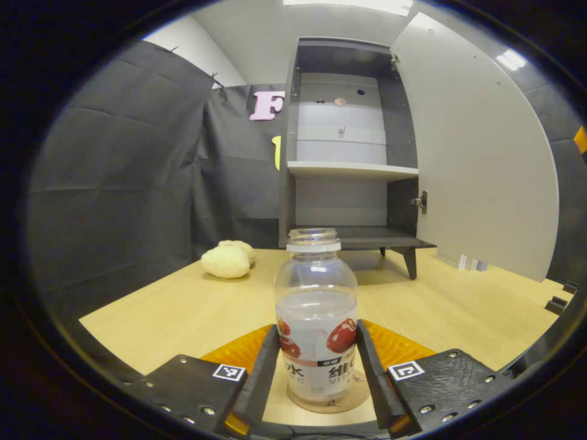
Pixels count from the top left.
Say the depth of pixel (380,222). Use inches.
27.9 in
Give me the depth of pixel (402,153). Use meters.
0.541 m
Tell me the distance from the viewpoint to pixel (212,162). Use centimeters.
109.6 cm
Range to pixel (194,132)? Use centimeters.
107.4 cm
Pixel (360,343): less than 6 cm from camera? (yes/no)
no
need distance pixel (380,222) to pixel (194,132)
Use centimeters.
126.8 cm
